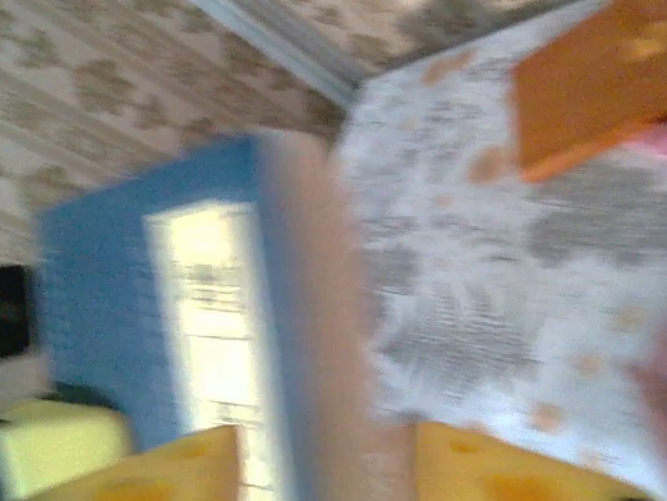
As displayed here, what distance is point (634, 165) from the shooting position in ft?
1.09

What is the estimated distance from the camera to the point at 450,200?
463 mm

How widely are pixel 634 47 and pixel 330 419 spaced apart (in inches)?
14.33

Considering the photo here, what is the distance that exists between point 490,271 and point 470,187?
92mm

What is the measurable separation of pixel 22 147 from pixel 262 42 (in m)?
0.33

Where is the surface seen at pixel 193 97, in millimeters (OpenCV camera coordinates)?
(-182, -198, 647)

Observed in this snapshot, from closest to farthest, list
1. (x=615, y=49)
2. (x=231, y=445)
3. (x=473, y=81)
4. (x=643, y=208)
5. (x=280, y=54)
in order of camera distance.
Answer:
(x=231, y=445) → (x=643, y=208) → (x=615, y=49) → (x=473, y=81) → (x=280, y=54)

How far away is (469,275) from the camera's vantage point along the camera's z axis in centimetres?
40.8

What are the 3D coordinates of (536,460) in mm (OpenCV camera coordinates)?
(30, 31, 74)

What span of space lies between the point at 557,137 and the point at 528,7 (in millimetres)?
202

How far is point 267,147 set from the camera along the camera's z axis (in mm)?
112

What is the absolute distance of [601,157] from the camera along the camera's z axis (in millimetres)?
355

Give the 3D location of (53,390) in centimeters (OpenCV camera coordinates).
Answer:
(-10.2, 5.1, 17.8)

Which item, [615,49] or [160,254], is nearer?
[160,254]

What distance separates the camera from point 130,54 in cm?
60.4

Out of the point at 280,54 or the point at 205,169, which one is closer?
the point at 205,169

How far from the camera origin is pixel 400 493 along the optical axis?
1.177 feet

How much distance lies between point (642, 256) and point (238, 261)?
283mm

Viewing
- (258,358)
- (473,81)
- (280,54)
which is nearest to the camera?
(258,358)

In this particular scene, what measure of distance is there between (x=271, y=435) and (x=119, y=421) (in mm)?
65

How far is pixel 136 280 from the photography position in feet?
0.46

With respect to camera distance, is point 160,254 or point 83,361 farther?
point 83,361

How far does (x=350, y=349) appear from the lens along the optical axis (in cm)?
11.7
